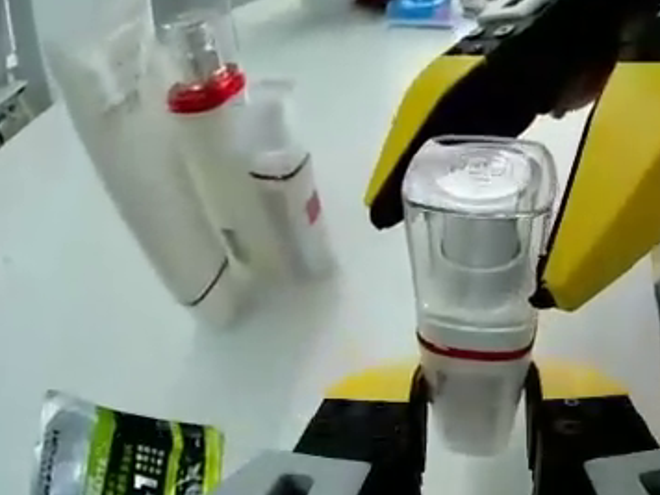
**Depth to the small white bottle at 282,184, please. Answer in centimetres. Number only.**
19.6

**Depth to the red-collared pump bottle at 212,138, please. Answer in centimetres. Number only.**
19.0

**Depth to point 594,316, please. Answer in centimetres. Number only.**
18.6

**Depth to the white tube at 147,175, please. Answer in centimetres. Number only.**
16.5

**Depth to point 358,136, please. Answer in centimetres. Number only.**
37.6

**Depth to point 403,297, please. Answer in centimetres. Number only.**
23.0

